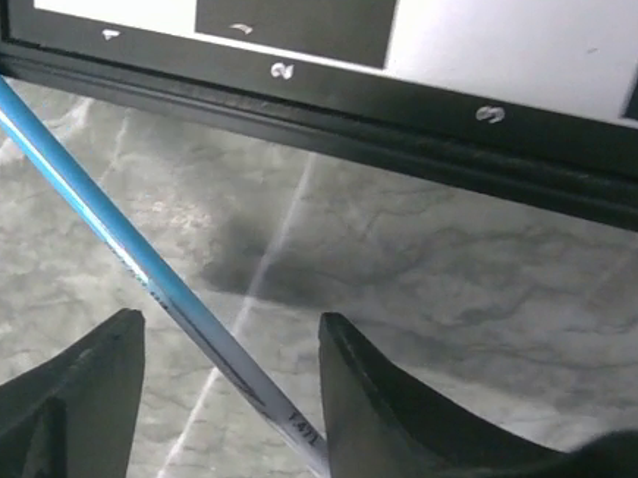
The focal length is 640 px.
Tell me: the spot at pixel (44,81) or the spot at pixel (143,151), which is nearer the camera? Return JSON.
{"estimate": "spot at pixel (44,81)"}
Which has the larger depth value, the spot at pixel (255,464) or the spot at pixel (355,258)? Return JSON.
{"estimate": "spot at pixel (255,464)"}
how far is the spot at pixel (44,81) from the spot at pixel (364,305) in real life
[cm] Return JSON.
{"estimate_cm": 8.5}
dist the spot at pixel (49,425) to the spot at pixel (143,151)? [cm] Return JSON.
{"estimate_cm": 8.5}
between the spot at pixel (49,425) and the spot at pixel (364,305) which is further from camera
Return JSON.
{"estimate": "spot at pixel (364,305)"}
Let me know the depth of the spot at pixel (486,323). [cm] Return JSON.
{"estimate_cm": 14.1}
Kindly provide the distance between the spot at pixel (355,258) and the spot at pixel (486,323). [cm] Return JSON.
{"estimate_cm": 3.1}
